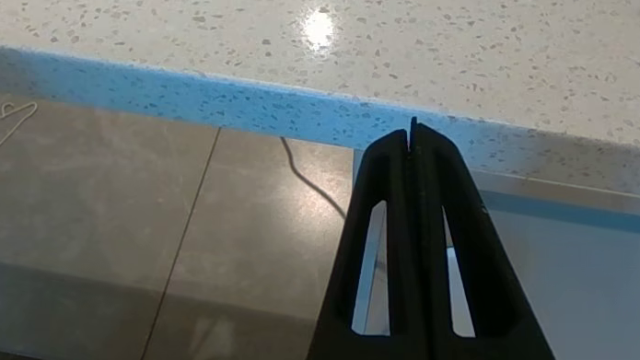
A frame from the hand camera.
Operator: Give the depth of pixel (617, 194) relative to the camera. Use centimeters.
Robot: 23.6cm
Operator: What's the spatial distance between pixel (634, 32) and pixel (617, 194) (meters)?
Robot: 0.071m
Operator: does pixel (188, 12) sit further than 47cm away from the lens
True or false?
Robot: False
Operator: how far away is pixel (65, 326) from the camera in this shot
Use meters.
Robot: 1.152m
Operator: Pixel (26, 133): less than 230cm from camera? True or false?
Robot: True
